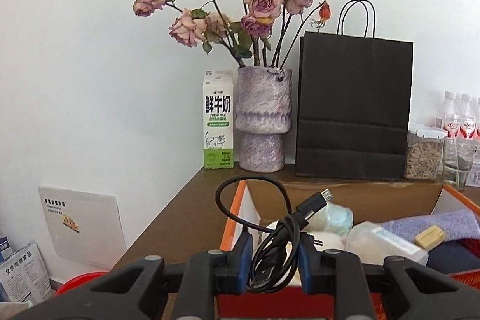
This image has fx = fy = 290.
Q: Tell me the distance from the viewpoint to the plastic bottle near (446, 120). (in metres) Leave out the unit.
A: 0.682
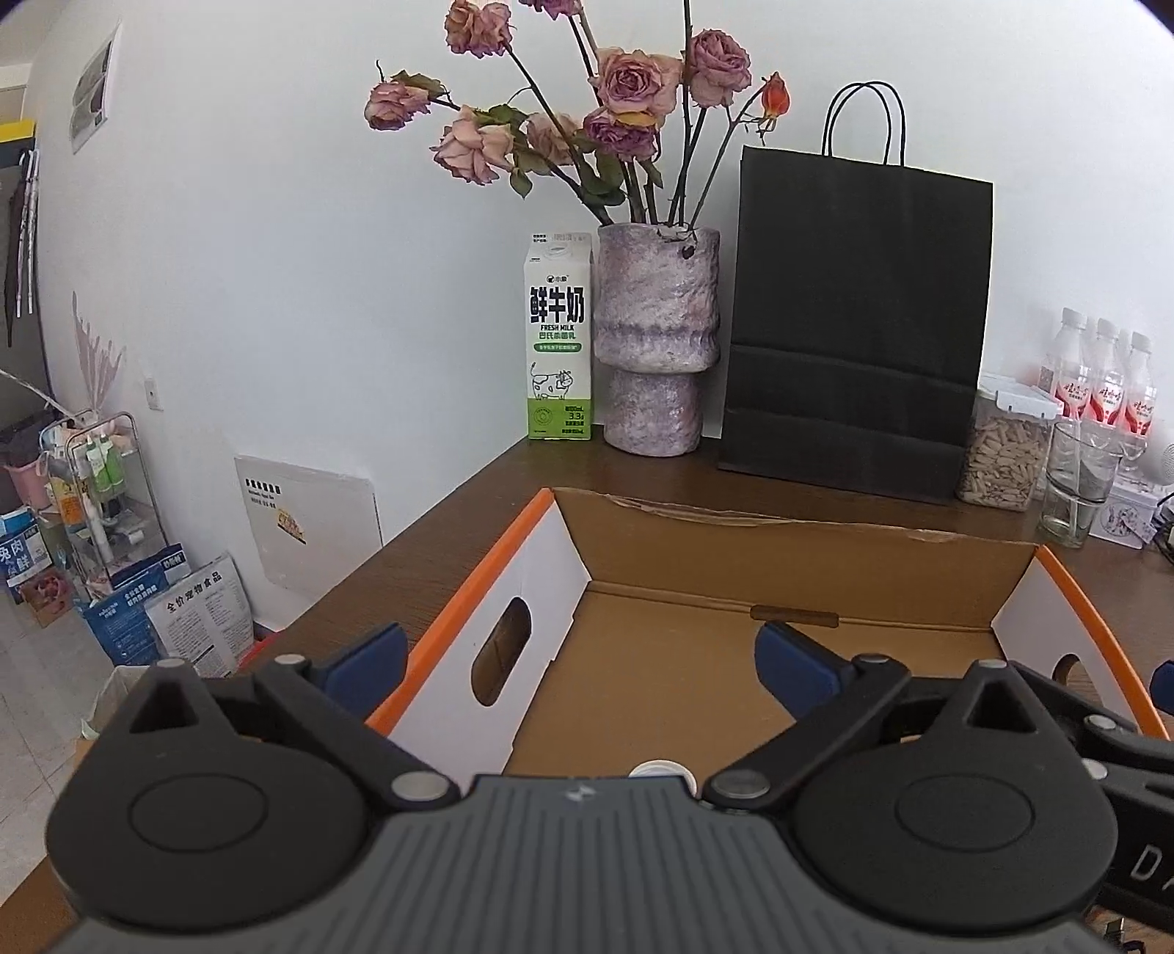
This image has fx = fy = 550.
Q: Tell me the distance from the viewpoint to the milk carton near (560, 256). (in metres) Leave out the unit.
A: 0.564
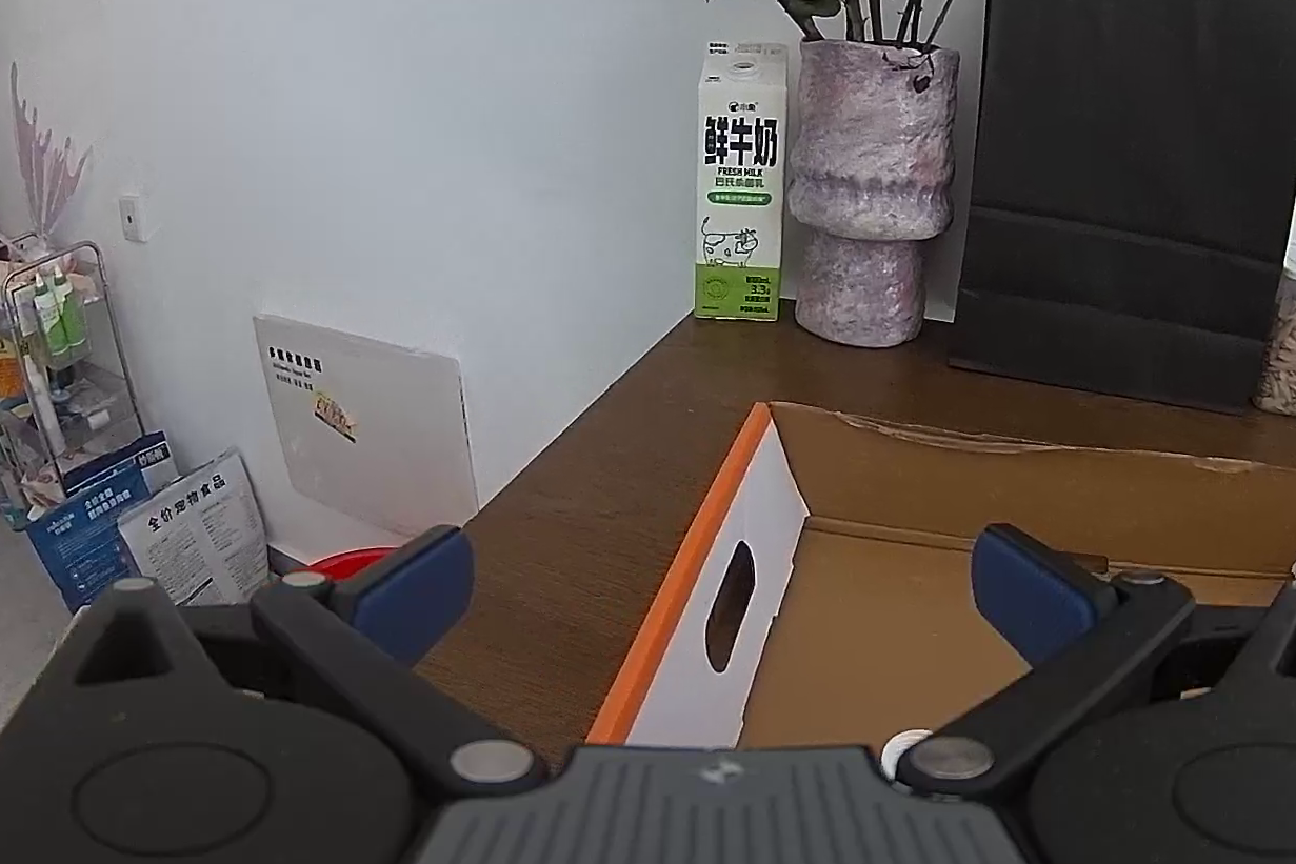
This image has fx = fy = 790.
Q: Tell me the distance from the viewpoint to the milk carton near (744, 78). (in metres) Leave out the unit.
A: 0.623
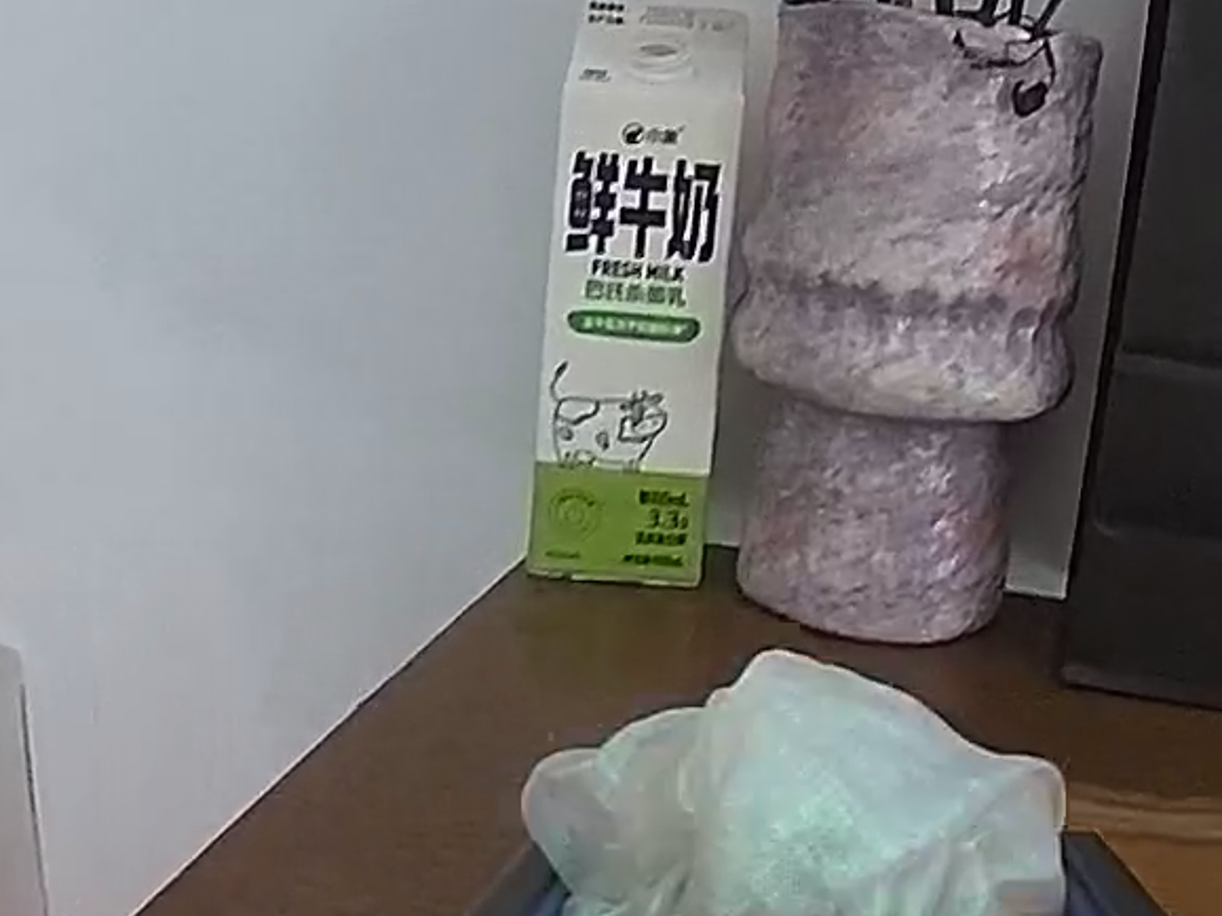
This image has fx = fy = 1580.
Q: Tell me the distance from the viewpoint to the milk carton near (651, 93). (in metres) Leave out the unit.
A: 0.612
